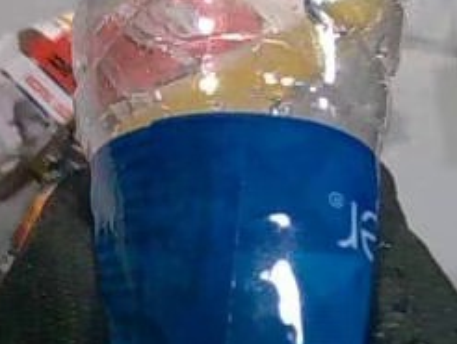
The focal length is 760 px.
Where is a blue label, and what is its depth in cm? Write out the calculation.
Pixel: (236, 225)
Endpoints: (99, 260), (372, 260)
Size in pixels = 372 - 99 = 273 px
True size ≈ 2.5 cm
Depth = focal length * true size / size in pixels = 760 * 2.5 / 273 = 7.0 cm
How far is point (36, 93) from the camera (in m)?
0.31
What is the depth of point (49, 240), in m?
0.08
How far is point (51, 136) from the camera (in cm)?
27.8
